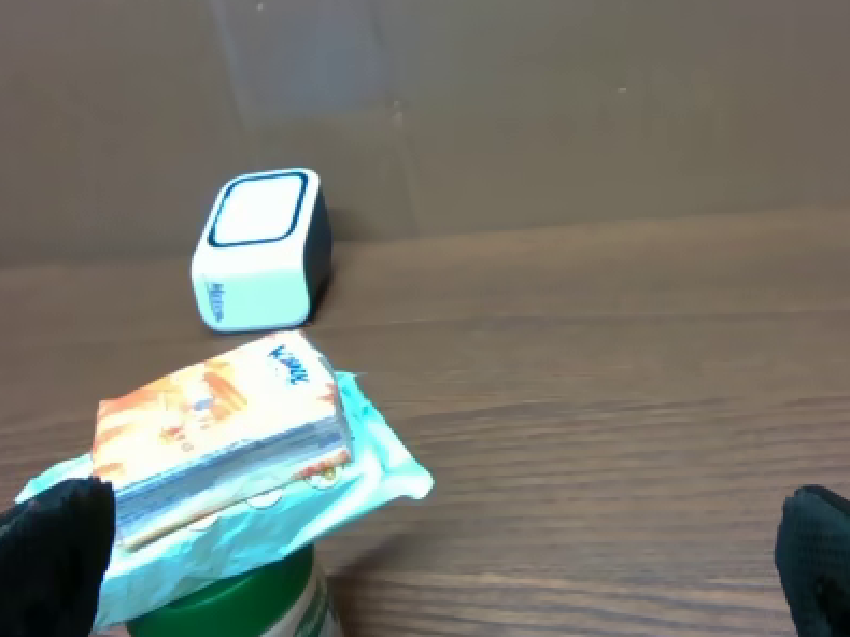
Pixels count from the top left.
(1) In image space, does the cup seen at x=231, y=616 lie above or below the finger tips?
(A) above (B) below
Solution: B
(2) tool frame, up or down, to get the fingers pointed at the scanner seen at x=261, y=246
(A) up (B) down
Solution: B
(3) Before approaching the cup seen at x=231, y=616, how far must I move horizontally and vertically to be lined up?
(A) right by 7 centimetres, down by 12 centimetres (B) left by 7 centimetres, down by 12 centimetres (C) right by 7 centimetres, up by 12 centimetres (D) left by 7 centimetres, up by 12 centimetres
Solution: B
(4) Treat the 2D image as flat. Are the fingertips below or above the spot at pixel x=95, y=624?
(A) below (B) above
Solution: B
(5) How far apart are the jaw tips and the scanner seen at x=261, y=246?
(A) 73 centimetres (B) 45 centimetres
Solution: B
